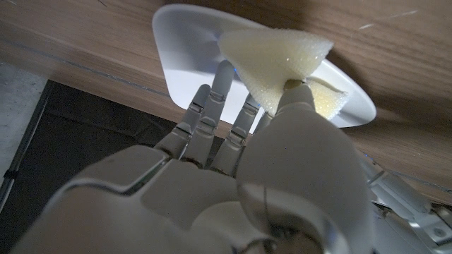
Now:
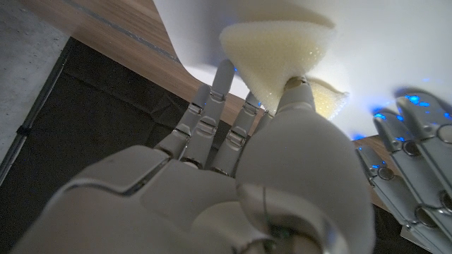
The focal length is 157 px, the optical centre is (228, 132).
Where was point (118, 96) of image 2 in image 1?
[101, 125]
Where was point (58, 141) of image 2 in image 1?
[47, 178]
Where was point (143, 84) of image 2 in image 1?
[123, 110]
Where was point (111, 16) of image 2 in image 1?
[93, 66]
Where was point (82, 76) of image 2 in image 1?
[64, 113]
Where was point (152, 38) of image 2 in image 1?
[126, 77]
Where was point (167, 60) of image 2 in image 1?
[140, 90]
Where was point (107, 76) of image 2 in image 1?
[88, 109]
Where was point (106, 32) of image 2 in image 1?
[89, 76]
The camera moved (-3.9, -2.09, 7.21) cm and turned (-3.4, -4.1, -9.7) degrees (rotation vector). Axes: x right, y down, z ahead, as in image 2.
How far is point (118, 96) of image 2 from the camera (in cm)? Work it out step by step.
Match in image 1: (101, 125)
Lens distortion: small
Corrected for the turn = (101, 125) rotated by (3.4, 4.1, 9.7) degrees = (121, 97)
Parallax in x = 121 − 118 = 3 px, too small to triangulate
Depth ≈ 54.6 cm
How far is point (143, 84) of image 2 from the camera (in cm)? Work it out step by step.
Match in image 1: (123, 110)
Lens distortion: small
Corrected for the turn = (123, 110) rotated by (3.4, 4.1, 9.7) degrees = (143, 86)
Parallax in y = 86 − 84 = 2 px, too small to triangulate
Depth ≈ 54.9 cm
